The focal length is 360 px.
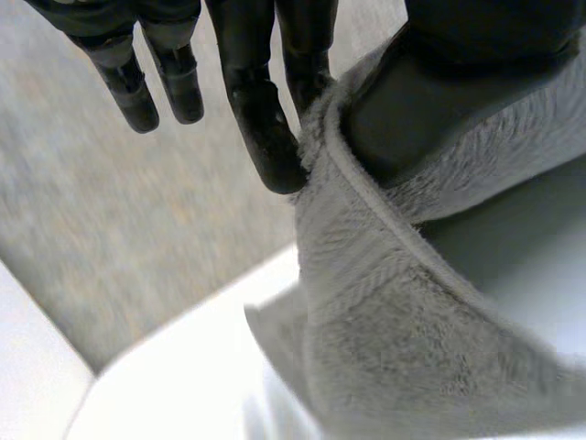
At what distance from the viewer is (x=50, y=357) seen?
50.6cm

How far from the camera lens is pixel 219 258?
2.044ft

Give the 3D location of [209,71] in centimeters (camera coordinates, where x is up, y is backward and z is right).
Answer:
(24.5, -58.1, -13.7)

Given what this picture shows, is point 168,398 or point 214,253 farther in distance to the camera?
point 214,253

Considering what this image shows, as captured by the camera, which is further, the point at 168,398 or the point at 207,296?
the point at 207,296

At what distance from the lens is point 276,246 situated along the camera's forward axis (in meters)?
0.647

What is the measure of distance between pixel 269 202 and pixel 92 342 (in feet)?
1.223

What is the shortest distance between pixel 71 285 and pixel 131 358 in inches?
5.90

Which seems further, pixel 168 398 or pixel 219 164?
pixel 219 164

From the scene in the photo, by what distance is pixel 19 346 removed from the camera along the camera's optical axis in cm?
46.8

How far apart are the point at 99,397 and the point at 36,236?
0.845 feet

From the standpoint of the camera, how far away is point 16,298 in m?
0.513

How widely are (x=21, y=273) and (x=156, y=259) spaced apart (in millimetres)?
195

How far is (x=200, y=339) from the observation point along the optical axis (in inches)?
19.74

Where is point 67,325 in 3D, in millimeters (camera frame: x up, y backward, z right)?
(-165, -571, -363)

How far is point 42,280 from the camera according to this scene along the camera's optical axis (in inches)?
21.78

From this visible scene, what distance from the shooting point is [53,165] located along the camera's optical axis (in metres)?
0.538

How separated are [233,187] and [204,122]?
11.6 centimetres

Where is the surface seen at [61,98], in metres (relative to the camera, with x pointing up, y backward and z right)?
(0.185, -0.530, -0.346)

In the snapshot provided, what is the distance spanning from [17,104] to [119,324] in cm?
36.6

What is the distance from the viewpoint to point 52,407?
1.506 feet
